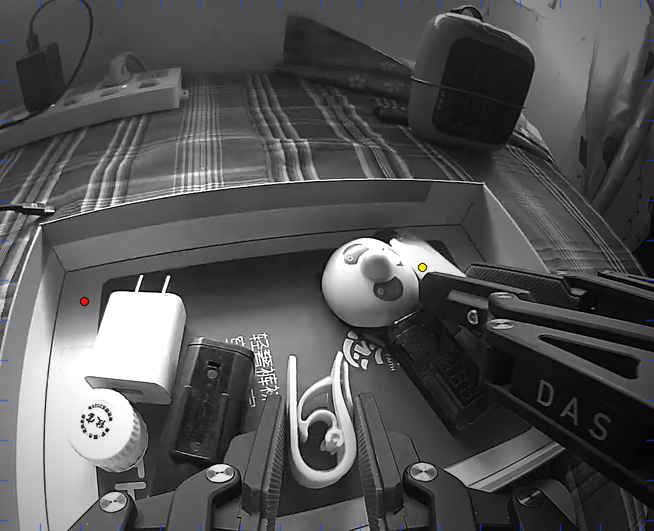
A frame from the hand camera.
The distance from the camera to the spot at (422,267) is 15.9 cm.
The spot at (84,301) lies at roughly 14.0 cm from the camera.
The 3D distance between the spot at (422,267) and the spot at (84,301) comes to 16.1 cm.
